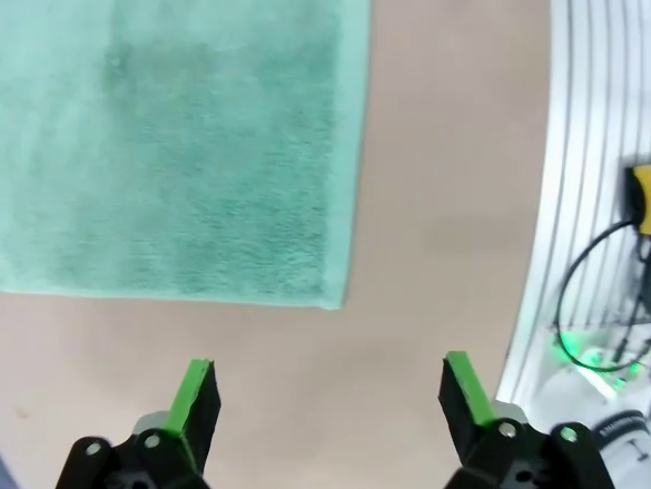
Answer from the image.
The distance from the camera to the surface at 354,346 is 30.4 cm.
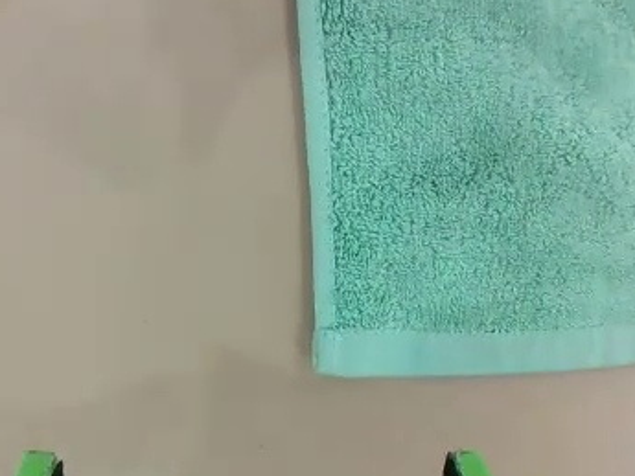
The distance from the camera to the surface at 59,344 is 22.1 cm.
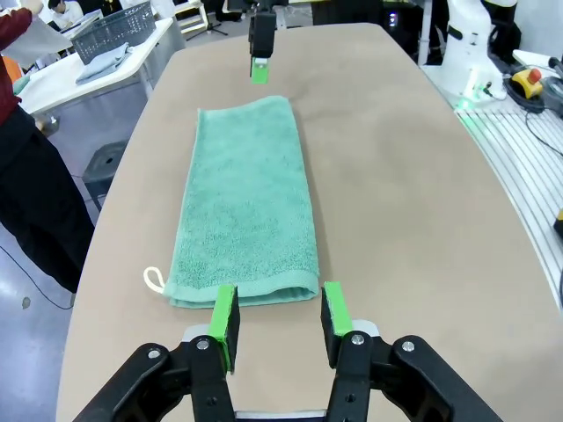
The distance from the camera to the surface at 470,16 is 55.8 cm.
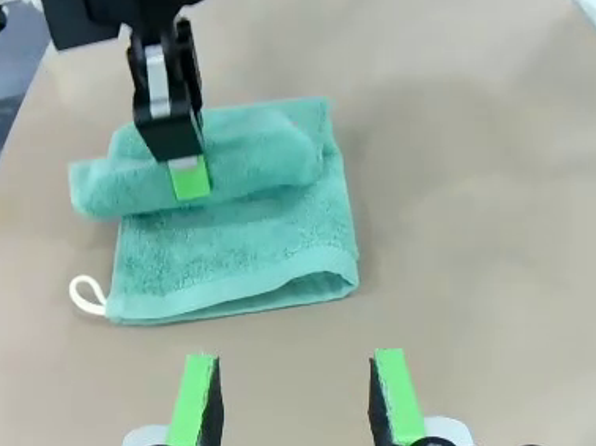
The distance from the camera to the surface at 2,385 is 34.3 cm.
